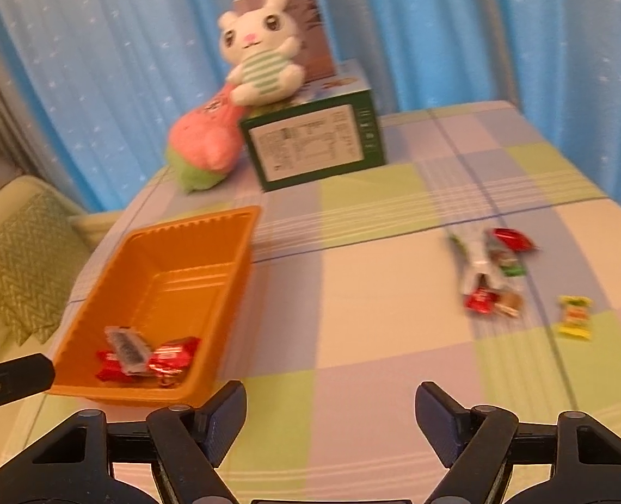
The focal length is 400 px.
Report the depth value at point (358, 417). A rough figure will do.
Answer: 0.32 metres
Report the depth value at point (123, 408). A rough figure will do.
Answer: 0.38 metres
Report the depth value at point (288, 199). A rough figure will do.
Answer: 0.62 metres
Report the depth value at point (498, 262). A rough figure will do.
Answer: 0.38 metres
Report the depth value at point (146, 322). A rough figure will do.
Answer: 0.49 metres
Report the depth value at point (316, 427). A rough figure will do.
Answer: 0.32 metres
